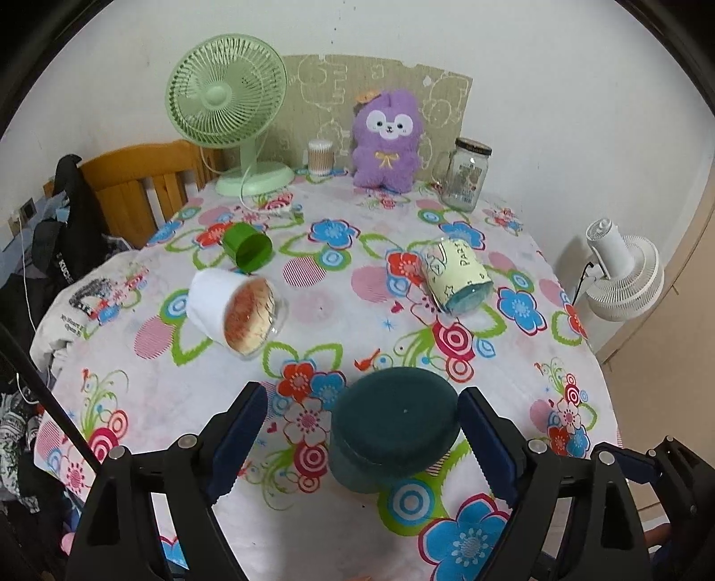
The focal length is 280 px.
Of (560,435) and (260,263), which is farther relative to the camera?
(260,263)

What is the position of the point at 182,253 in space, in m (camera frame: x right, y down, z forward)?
(-0.267, -0.088, 0.345)

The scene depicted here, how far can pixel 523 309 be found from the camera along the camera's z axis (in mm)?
327

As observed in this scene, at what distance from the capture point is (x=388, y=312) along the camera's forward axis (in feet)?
0.986

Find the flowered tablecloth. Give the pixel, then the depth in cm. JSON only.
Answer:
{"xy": [322, 303], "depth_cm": 30.0}

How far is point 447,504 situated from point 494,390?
0.401 ft

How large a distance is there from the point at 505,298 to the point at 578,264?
67.6 cm

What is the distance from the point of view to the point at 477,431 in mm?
92

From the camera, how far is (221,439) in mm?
74

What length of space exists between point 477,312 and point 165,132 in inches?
32.09

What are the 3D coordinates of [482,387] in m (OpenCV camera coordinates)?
(0.121, 0.075, 0.246)

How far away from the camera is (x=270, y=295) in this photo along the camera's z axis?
0.848ft

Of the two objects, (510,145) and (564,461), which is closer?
(564,461)

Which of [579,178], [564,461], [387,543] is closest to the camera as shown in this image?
[564,461]

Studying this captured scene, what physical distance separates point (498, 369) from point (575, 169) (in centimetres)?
66.5

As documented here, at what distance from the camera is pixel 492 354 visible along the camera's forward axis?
0.273 metres

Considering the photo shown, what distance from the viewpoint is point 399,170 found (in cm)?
48.6

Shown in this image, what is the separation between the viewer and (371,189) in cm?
52.3
